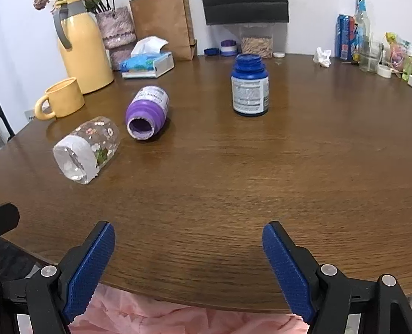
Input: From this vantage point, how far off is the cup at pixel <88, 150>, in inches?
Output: ~10.8 inches
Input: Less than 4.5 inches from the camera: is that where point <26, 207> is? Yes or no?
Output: no
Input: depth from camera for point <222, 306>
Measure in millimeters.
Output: ~165 millimeters
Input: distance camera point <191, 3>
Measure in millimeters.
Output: ~659 millimeters
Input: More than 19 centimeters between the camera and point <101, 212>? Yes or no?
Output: yes
